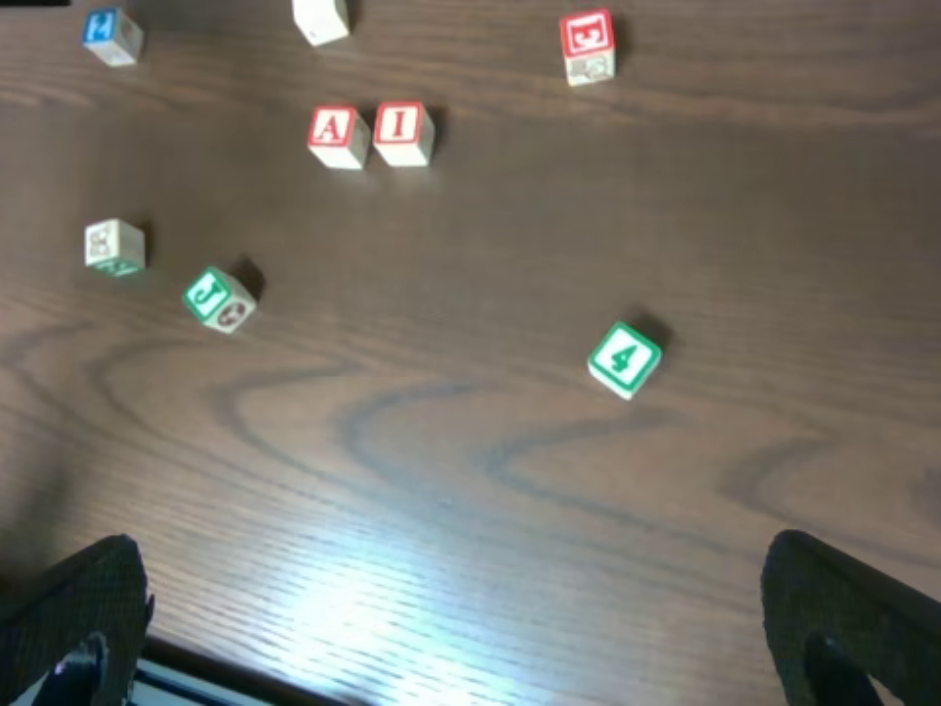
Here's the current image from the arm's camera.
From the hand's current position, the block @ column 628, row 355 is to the right.
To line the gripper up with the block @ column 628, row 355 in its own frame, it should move 9.8cm to the right and 7.5cm down.
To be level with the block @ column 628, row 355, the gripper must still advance 24.1cm.
